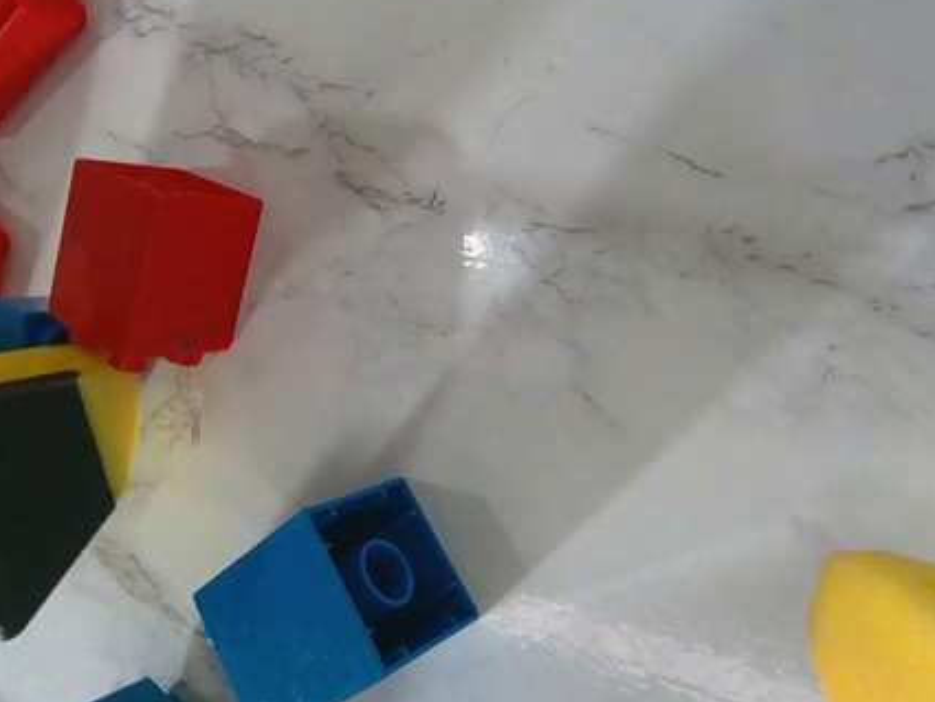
Operator: Seen from the camera, does reaching the hollow-side-up blue lego located at <339, 606> from its right put the hand between the red cube located at <150, 258> and the hollow-side-up blue lego located at <339, 606>?
Robot: no
Operator: Seen through the front of a slide of this image, which side holds the red cube located at <150, 258>, right or left?
Robot: left
Operator: If pixels are streamed from the bottom row upward, does the red cube located at <150, 258> arrive before the hollow-side-up blue lego located at <339, 606>?
Robot: no
